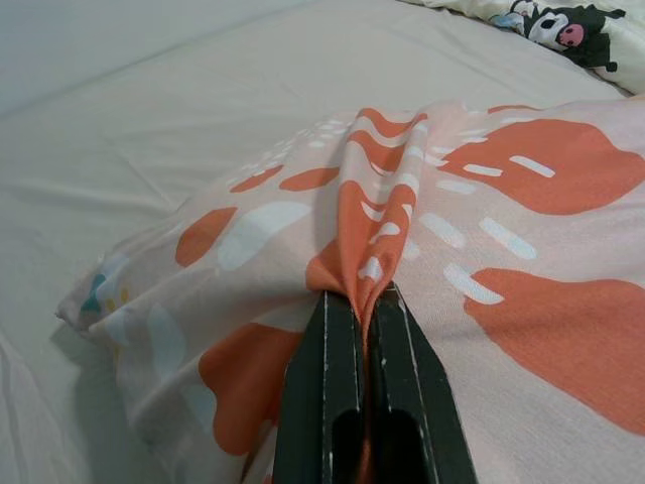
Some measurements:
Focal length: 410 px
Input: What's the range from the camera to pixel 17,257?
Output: Approximately 16.9 in.
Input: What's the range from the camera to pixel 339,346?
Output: Approximately 3.0 in.
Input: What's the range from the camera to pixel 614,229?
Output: Approximately 5.2 in.
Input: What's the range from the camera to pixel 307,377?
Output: Approximately 2.9 in.
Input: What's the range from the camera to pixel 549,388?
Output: Approximately 3.6 in.
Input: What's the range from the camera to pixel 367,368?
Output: Approximately 3.2 in.
